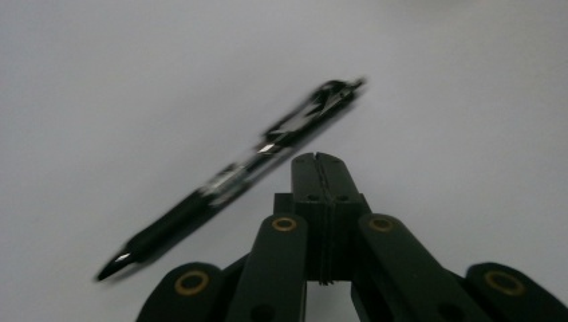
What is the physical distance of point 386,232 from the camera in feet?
0.224

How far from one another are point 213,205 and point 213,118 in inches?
1.82

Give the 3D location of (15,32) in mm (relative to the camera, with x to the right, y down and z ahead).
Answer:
(-173, -82, 187)

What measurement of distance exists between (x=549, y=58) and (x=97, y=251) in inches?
9.50

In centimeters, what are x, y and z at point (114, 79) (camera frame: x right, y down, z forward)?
(-9.7, -4.6, 16.6)

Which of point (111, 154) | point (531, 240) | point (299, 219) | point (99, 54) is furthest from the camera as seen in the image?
point (99, 54)

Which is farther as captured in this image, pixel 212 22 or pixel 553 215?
pixel 212 22

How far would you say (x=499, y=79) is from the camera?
14.7 cm

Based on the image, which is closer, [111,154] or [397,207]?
[397,207]

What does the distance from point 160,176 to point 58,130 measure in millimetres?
68

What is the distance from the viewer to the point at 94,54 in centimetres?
17.5

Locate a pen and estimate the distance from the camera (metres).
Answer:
[231,179], 0.137 metres

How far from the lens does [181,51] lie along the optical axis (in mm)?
170

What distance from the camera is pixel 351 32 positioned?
0.166m

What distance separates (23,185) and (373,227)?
0.552ft

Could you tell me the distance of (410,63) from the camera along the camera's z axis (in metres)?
0.155

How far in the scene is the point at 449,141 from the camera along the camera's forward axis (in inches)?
5.35

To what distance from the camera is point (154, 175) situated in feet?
0.461
